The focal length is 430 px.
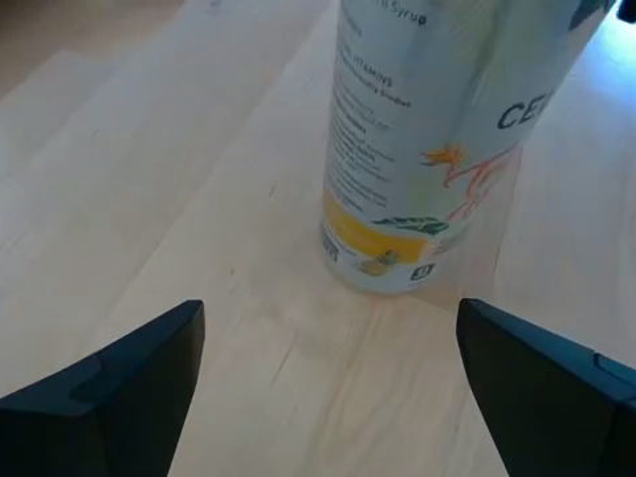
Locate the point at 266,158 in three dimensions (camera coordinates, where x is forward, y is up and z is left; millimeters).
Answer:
(218, 41, 26)

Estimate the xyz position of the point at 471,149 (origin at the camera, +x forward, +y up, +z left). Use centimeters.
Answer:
(11.0, 2.2, -3.8)

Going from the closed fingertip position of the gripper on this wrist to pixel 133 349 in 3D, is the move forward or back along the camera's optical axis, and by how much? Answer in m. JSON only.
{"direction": "back", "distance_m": 0.037}

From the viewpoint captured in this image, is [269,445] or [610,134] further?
[610,134]

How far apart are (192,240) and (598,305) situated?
0.572 ft

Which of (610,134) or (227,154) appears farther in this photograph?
(610,134)

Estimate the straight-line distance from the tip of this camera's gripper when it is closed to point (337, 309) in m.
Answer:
0.068

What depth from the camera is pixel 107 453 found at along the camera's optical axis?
0.060 meters

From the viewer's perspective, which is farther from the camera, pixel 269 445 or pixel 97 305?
pixel 97 305

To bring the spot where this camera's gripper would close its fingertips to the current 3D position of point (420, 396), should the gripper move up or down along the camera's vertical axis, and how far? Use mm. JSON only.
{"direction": "down", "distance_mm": 39}

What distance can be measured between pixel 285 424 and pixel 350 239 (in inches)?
2.79

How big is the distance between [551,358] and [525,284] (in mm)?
124

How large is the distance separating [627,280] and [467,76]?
5.95 inches

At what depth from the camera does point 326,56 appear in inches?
10.32

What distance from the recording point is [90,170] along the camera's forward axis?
208 mm

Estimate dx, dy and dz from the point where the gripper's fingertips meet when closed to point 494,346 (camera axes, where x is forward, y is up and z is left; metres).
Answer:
(-0.021, -0.002, -0.034)

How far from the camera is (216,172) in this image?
211 mm

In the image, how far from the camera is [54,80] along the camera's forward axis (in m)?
0.241

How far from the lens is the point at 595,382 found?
0.067 metres

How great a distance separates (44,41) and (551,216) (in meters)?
0.310

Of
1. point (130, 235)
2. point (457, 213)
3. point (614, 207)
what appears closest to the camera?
point (457, 213)

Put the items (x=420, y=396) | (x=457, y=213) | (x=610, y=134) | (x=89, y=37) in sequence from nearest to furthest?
(x=457, y=213)
(x=420, y=396)
(x=610, y=134)
(x=89, y=37)

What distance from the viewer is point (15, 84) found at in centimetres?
23.8

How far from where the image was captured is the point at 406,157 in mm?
115

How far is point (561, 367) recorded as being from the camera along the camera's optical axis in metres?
0.072

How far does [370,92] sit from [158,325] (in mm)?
73

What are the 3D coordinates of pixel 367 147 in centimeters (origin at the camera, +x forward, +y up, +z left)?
(11.9, 2.5, -1.3)
